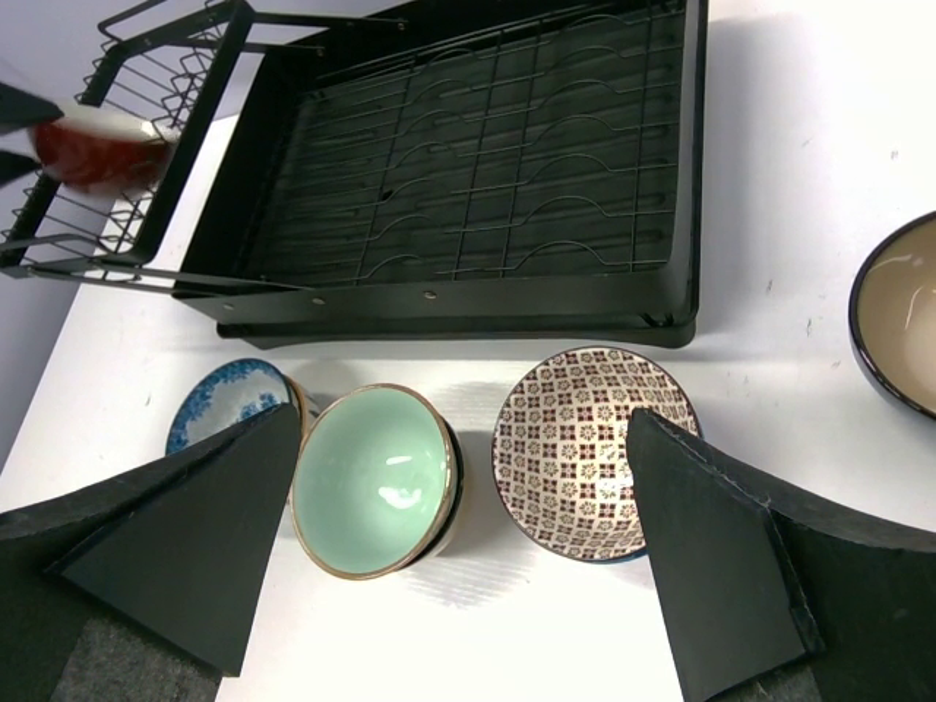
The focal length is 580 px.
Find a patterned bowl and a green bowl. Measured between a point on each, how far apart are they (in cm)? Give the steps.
Patterned bowl: pixel (563, 478), depth ≈ 36.1 cm
Green bowl: pixel (375, 481), depth ≈ 39.8 cm
Gap across the image ≈ 12.5 cm
Depth gap = 39.8 - 36.1 = 3.7 cm
Distance = sqrt(gap across the image^2 + depth gap^2) = sqrt(12.5^2 + 3.7^2) = 13.0 cm
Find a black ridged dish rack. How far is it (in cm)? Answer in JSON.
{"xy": [446, 168], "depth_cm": 51.1}
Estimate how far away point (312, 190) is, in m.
0.575
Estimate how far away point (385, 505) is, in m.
0.394
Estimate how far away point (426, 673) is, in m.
0.378
